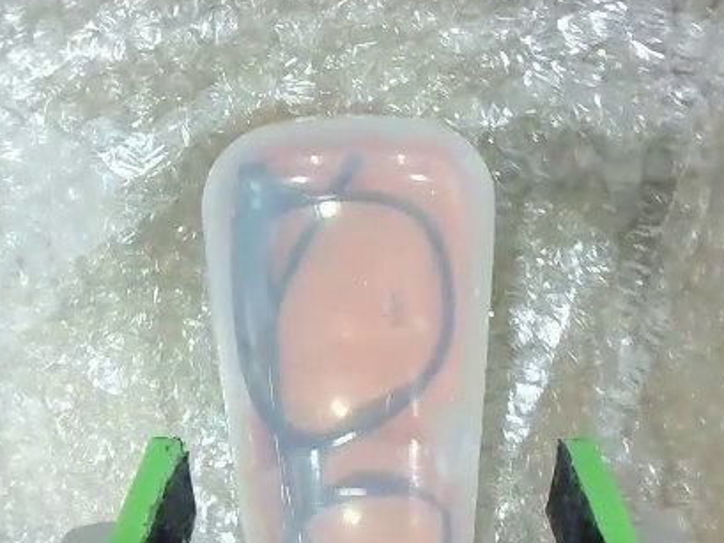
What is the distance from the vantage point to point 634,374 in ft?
0.480

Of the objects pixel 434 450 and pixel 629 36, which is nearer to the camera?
pixel 629 36

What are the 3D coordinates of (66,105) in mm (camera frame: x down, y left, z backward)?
(-39, 69, -136)

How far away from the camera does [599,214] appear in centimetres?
14.2

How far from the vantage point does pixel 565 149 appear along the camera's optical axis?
0.452 feet

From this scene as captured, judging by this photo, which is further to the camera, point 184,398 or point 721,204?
point 184,398

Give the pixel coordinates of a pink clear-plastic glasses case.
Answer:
(347,397)

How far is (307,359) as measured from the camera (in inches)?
5.59

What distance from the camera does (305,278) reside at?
0.137 m

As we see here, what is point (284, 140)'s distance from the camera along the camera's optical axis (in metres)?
0.129

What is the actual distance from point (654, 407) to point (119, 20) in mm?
156

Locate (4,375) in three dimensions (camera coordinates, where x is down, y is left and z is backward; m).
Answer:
(0.028, 0.098, -0.155)

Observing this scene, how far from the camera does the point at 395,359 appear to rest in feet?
0.470

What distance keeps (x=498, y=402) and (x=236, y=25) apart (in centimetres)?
10.9

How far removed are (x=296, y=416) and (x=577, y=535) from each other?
0.224 feet

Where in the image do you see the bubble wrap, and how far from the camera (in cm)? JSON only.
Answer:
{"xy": [29, 183], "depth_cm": 14.1}

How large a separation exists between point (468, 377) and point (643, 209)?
0.057 meters

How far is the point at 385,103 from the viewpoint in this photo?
5.32 inches
